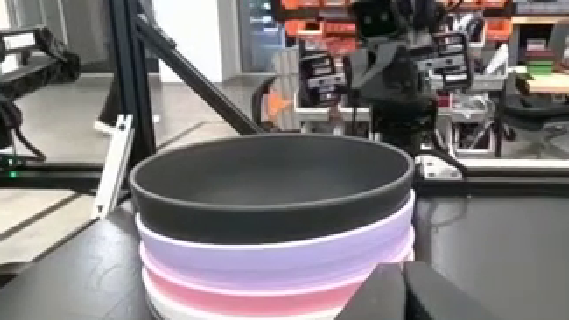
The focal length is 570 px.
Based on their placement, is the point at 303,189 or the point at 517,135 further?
the point at 517,135

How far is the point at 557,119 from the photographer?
9.474 ft

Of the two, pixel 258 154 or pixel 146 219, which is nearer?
pixel 146 219

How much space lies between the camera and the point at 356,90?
1.728ft

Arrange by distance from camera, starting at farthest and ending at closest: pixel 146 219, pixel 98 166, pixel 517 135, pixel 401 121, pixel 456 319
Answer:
pixel 517 135 > pixel 98 166 > pixel 401 121 > pixel 146 219 > pixel 456 319

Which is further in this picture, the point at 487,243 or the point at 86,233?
the point at 86,233

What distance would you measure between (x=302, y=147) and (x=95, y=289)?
0.269 meters

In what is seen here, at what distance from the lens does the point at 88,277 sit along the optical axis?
551mm

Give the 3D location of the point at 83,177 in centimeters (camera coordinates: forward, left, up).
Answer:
(84.4, 28.5, -2.6)

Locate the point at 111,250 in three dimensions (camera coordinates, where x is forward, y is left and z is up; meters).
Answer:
(0.613, 0.180, -0.096)

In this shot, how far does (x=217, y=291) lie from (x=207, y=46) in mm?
5224

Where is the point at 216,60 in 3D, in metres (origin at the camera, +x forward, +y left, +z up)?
(5.322, 0.606, 0.907)

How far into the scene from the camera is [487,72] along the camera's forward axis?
218.0 centimetres

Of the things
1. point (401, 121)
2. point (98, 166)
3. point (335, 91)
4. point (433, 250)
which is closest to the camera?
point (433, 250)

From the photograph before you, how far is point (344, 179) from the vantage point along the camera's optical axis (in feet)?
1.171

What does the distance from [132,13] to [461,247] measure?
50.9 centimetres

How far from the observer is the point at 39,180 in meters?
0.857

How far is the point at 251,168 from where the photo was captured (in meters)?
0.374

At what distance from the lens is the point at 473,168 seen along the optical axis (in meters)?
0.791

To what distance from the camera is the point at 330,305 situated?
0.839 feet

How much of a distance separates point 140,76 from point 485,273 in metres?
0.511

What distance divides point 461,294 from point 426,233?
53.9 centimetres

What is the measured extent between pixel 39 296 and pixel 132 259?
93mm
